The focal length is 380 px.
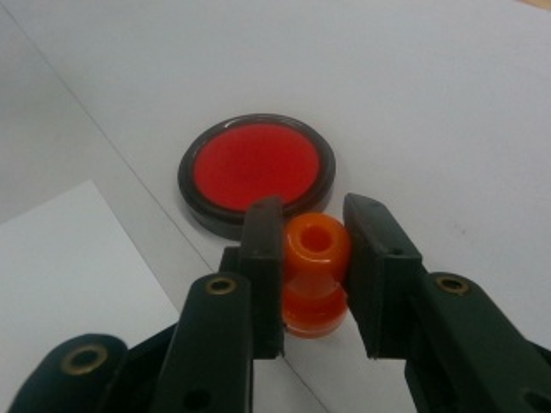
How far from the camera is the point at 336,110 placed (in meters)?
0.205

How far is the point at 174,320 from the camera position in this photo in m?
0.134

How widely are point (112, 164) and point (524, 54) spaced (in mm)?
254

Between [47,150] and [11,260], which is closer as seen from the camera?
[11,260]

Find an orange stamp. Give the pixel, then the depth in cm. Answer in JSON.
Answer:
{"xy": [312, 274], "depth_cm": 8.8}

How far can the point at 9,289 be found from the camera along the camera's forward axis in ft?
0.480

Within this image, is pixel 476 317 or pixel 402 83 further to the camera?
pixel 402 83

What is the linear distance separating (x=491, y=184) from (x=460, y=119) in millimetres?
47

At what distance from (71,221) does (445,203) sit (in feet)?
0.537

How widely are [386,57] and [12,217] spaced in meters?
0.226

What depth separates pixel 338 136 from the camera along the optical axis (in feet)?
0.628

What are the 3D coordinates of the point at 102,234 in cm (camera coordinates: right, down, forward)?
(-7.4, 1.2, 16.1)

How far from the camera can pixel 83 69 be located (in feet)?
0.827

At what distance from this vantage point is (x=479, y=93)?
0.682 ft

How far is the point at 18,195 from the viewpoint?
0.591 ft

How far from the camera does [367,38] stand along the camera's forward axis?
0.256 m

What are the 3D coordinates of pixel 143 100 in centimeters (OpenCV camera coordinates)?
(-7.9, -6.3, 22.4)

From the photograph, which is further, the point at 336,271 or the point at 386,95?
the point at 386,95
